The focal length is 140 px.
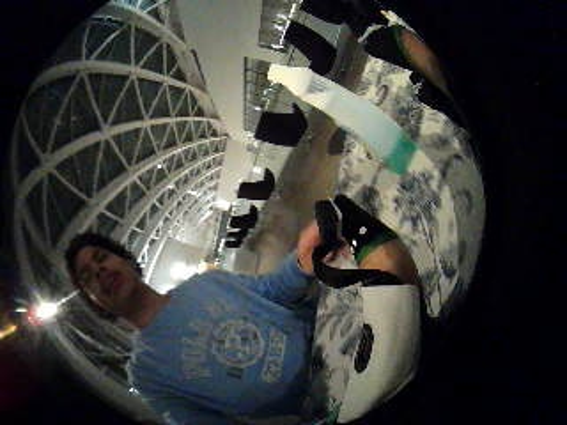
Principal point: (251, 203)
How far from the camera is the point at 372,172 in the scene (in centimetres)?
17.3

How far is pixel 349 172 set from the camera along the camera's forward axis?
241mm

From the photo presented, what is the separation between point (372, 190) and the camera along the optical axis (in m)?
0.168

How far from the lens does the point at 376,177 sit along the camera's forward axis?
6.42 inches
